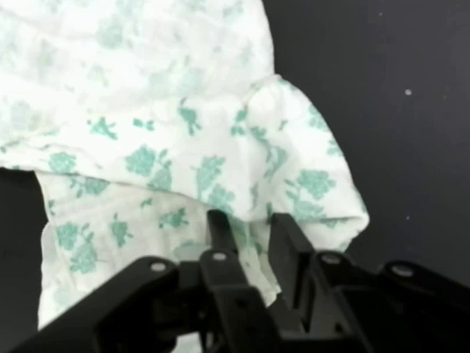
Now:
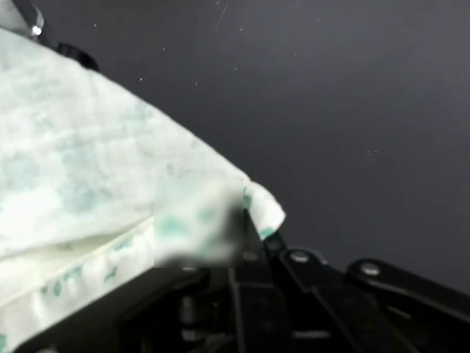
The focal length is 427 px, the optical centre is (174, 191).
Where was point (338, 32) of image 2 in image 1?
out of view
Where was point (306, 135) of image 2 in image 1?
out of view
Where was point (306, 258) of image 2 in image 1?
on the gripper
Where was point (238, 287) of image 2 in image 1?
on the gripper
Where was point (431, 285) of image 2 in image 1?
on the gripper
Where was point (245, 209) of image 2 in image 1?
moved
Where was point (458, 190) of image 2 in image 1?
out of view
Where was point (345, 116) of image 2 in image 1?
out of view
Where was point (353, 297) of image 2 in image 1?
on the gripper
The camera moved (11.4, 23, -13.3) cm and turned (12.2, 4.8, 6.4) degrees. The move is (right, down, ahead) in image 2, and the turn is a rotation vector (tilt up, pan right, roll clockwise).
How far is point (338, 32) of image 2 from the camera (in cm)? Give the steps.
Match in image 1: out of view, so can't triangulate
Depth by eye ≈ 35.2 cm
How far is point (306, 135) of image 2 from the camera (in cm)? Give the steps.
Match in image 1: out of view, so can't triangulate
Depth by eye ≈ 35.9 cm
